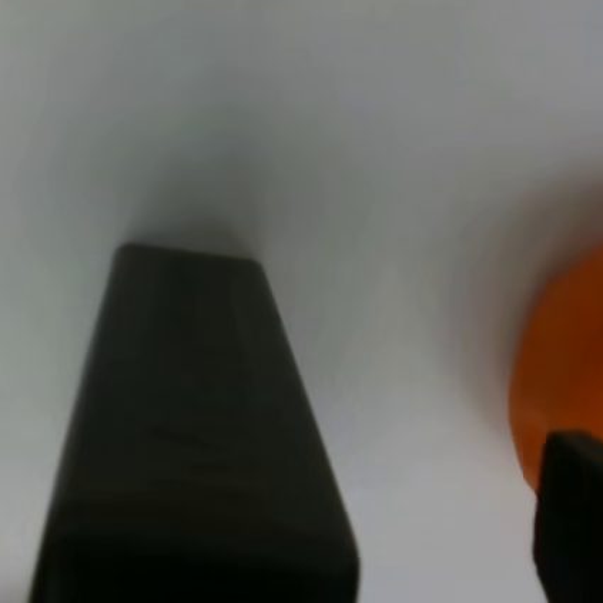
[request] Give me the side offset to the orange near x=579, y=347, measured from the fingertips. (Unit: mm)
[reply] 72mm to the right
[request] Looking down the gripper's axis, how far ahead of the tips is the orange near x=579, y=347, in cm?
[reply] about 4.8cm
